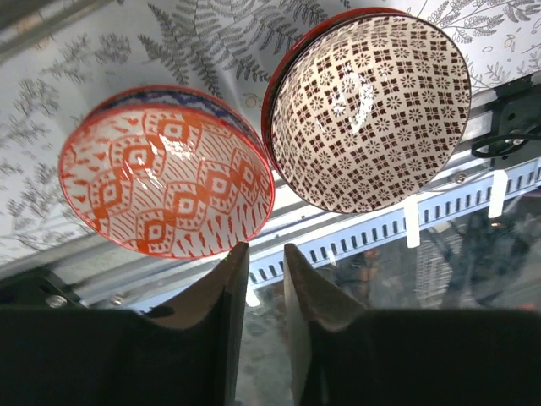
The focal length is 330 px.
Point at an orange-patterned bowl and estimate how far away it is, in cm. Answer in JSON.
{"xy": [166, 179], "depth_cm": 23.2}
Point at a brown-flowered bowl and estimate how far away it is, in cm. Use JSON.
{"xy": [370, 113], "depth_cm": 23.4}
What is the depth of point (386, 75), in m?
0.216
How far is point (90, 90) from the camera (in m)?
0.216
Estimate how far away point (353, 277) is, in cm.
36.9
